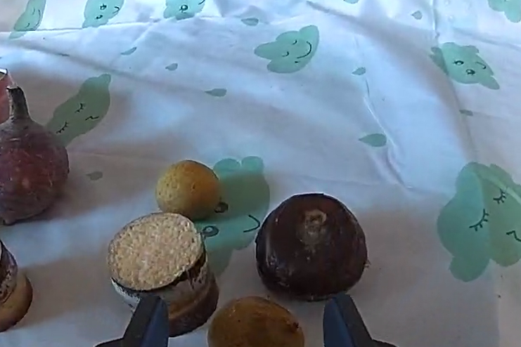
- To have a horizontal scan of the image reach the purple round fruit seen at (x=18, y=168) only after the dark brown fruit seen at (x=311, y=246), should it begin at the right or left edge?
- Right.
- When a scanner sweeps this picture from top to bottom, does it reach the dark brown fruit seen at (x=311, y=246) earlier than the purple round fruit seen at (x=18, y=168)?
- No.
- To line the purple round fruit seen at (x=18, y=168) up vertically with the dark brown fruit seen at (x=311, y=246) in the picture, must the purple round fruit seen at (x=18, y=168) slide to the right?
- Yes.
